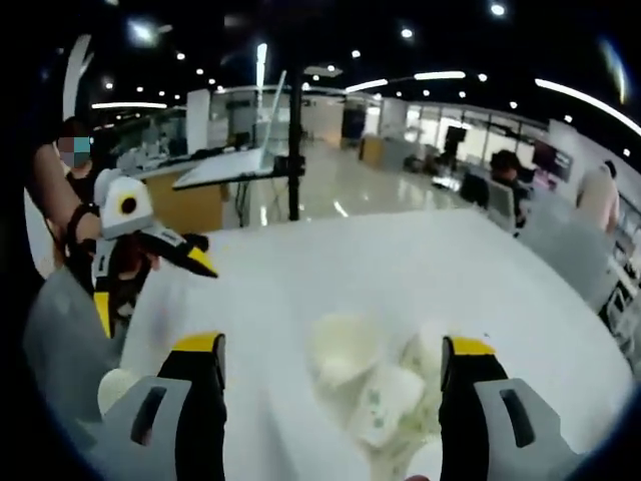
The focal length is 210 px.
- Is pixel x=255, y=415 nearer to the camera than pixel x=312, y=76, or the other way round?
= pixel x=255, y=415
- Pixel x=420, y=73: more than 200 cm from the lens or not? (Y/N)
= Y
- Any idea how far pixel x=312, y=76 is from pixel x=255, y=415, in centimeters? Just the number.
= 651
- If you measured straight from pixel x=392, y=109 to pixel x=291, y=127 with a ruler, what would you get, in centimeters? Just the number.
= 538
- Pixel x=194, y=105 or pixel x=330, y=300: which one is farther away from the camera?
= pixel x=194, y=105
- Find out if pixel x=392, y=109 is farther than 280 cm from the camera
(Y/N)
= Y
